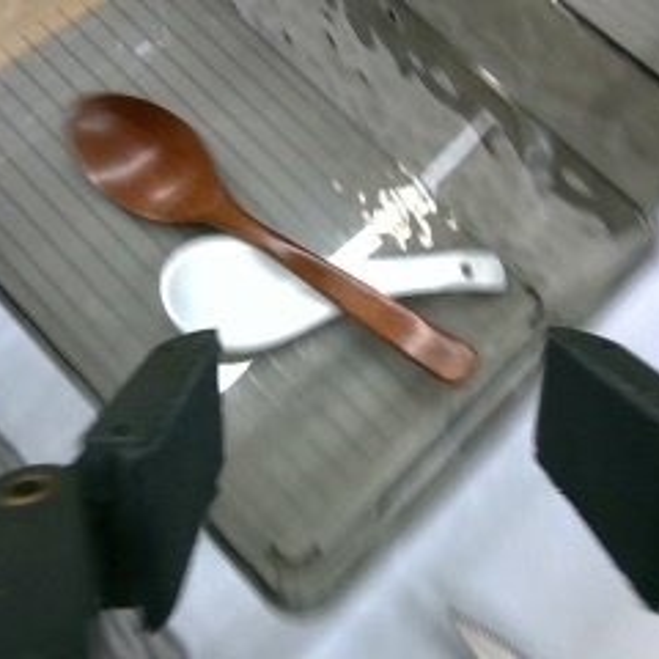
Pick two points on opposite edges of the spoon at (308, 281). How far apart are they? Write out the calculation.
Physical size ≈ 18.2 cm
Endpoints: (78, 108), (434, 375)
Size in the image = √((434 − 78)² + (375 − 108)²) = 445 px
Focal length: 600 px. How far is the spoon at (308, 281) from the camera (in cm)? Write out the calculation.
Distance from the camera = focal length × physical size / size in the image = 600 × 18.2 / 445 = 24.5 cm
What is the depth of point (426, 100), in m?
0.272
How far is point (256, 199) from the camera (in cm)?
25.1
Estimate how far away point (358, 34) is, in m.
0.279
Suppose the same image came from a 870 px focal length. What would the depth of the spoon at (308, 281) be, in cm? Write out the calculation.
Distance from the camera = focal length × physical size / size in the image = 870 × 18.2 / 445 = 35.6 cm
